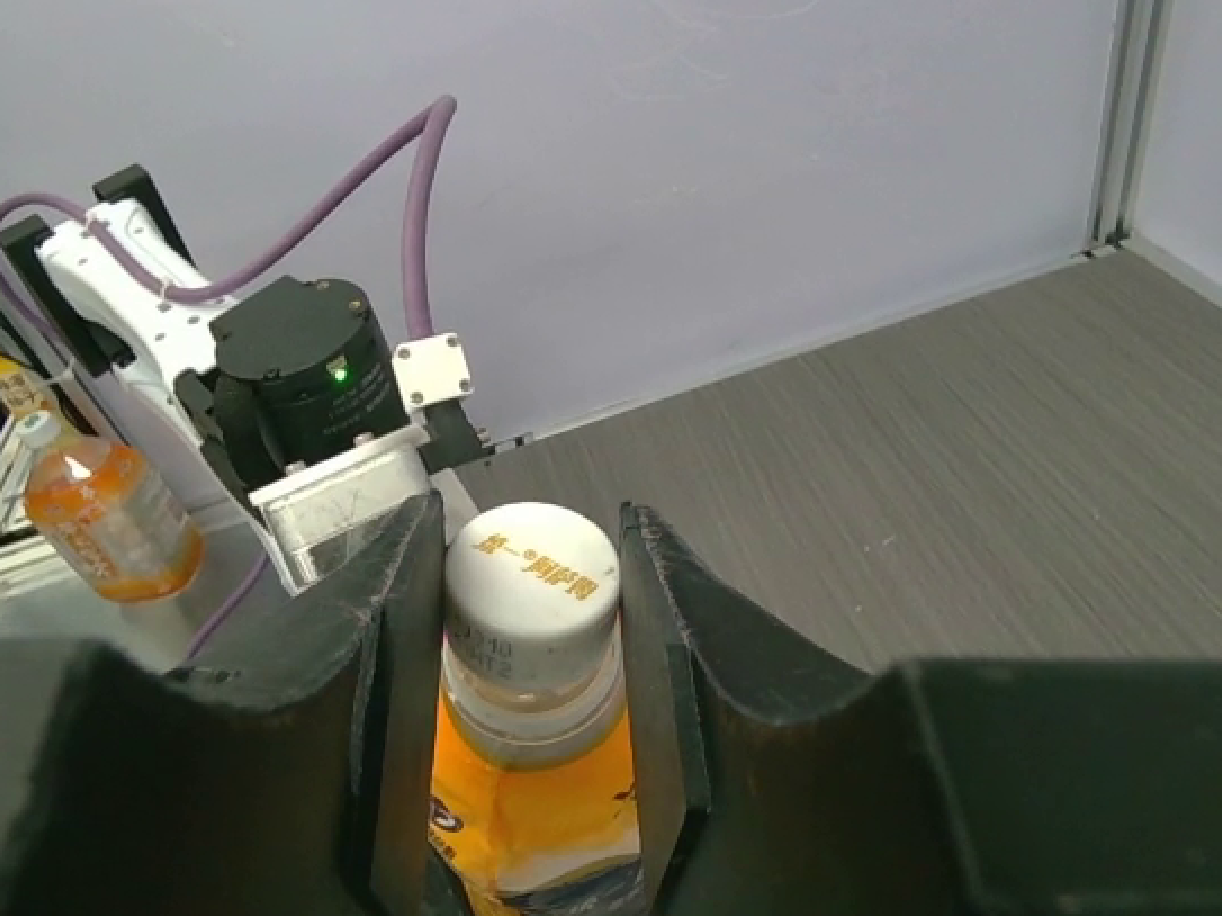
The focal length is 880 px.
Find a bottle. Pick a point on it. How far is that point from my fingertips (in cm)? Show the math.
Where the fingertips would meet: at (538, 519), depth ≈ 14.9 cm
Bottle: at (97, 503), depth ≈ 73.2 cm
Ahead = object depth - fingertip depth = 73.2 - 14.9 = 58.3 cm
Right of the fingertips ≈ -37.9 cm
Down from the fingertips ≈ 5.7 cm
Total distance = sqrt(ahead^2 + right^2 + down^2) = sqrt(58.3^2 + (-37.9)^2 + 5.7^2) = 69.8 cm
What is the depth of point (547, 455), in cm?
83.5
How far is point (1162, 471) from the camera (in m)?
0.65
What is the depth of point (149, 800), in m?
0.04
